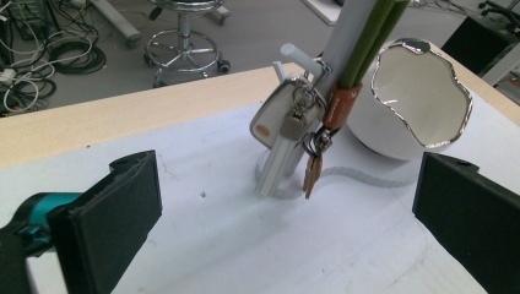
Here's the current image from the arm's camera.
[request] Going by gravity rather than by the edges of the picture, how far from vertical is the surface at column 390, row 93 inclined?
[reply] Approximately 9°
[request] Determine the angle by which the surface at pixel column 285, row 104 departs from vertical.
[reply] Approximately 7°
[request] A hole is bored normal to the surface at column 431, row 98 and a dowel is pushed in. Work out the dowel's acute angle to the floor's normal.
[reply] Approximately 78°
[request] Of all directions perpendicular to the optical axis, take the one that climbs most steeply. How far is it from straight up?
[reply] Approximately 51°
